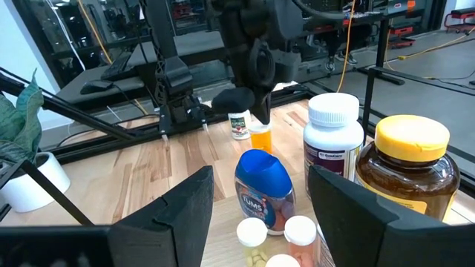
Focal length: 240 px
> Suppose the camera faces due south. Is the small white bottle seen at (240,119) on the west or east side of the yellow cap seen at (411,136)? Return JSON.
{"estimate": "east"}
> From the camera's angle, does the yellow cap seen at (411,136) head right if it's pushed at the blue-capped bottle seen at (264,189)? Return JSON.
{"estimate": "no"}
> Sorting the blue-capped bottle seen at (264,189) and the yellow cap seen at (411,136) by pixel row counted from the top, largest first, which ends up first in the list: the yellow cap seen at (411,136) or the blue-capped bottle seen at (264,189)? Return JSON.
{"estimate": "the blue-capped bottle"}
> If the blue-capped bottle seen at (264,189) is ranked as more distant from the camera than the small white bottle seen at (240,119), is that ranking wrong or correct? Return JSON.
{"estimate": "wrong"}
